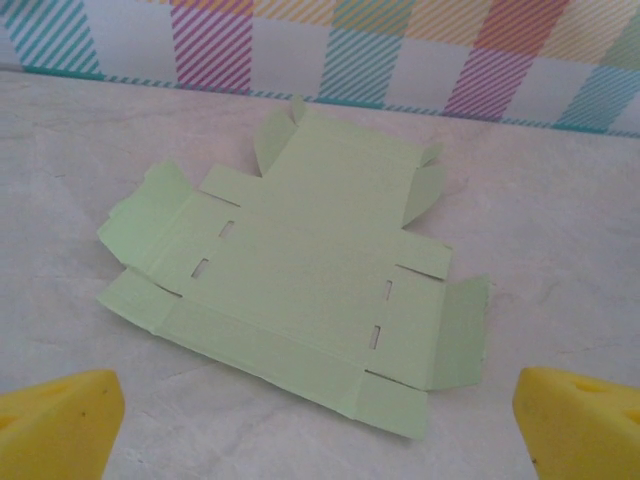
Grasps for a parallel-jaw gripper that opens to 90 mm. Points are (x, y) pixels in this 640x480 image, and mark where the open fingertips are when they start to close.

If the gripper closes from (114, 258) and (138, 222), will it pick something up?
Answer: No

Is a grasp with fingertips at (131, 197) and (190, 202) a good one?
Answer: Yes

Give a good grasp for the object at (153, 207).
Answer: [[96, 221], [179, 229]]

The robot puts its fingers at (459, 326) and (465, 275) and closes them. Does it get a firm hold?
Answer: No

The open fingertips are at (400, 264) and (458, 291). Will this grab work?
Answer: No

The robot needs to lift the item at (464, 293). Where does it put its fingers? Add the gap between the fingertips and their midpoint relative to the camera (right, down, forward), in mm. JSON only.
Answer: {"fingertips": [[426, 318], [492, 344]], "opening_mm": 52, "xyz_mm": [109, 68, 295]}

